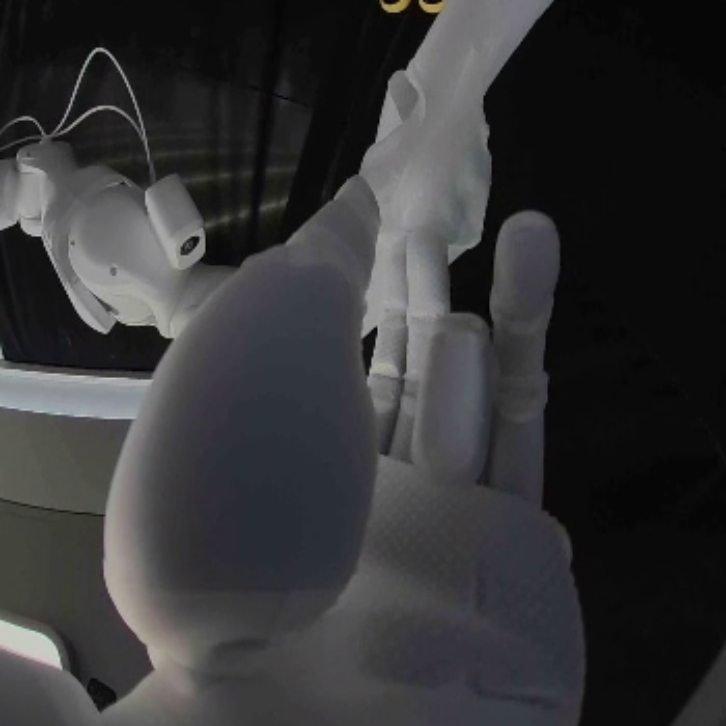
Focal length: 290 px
Which of the point at [144, 370] and the point at [110, 422] is at the greater distance from the camera? -> the point at [144, 370]
Which of the point at [84, 353] and the point at [214, 96] is at the greater distance from the camera? -> the point at [84, 353]
Which of the point at [330, 81] and the point at [293, 152] is at the greater distance from the camera? -> the point at [293, 152]
Find the real distance, not the image one, between the point at [110, 422] and the point at [144, 370]. -> 0.300 m
Would the point at [133, 372] be more than 2 m from the camera in this shot? Answer yes or no. -> no
For the log: distance between the point at [293, 152] and the point at [330, 81]? -> 0.273 m
